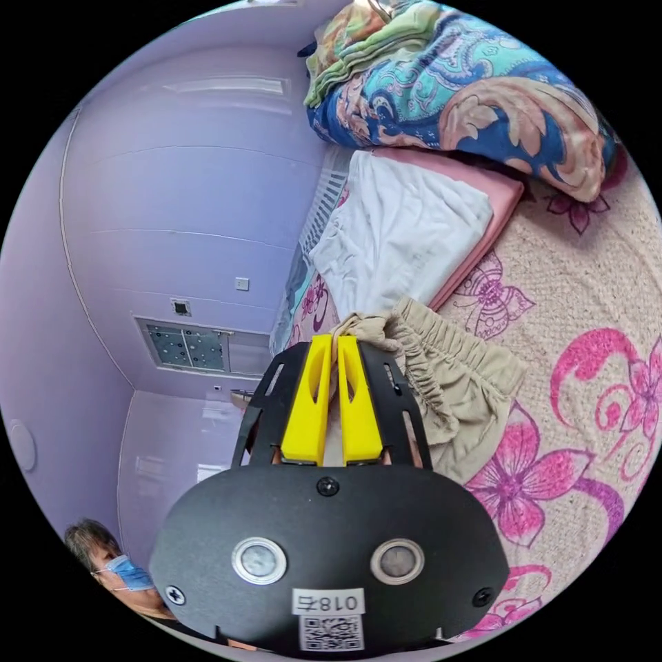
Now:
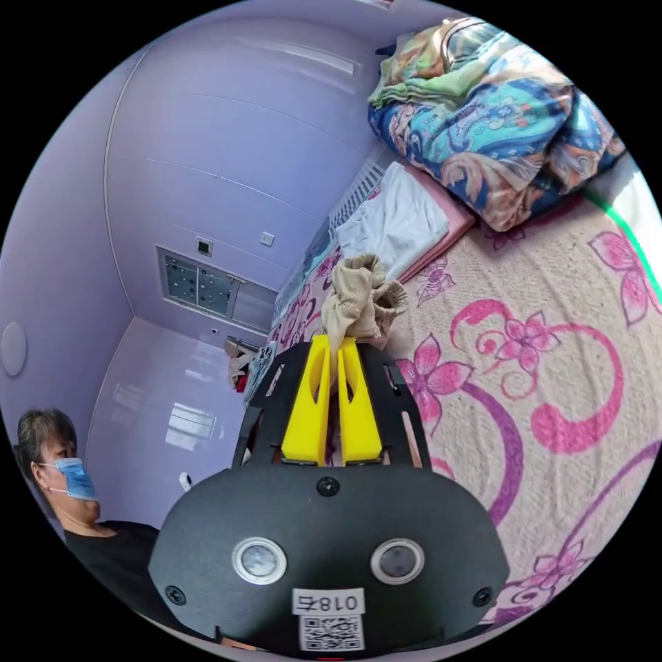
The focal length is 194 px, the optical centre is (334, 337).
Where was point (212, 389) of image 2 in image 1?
[230, 447]
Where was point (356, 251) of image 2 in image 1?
[342, 276]
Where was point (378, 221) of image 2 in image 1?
[362, 227]
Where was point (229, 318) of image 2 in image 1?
[228, 372]
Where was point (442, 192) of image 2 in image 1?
[446, 161]
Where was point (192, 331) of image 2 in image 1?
[195, 393]
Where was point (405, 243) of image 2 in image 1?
[426, 248]
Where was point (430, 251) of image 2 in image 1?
[473, 252]
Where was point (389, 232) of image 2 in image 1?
[390, 238]
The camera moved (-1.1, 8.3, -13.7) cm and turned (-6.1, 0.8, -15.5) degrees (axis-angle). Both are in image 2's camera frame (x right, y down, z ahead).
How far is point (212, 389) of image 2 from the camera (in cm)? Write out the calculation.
Same point in image 1: (230, 447)
Lens distortion: too large to triangulate
Estimated depth ≈ 254.7 cm
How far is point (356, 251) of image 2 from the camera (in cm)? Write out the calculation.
Same point in image 1: (342, 276)
Lens distortion: small
Corrected for the turn = (342, 276) rotated by (6.1, -0.8, 15.5) degrees = (359, 257)
Shift in y = 257 − 251 = 6 px, too small to triangulate
Estimated depth ≈ 48.9 cm
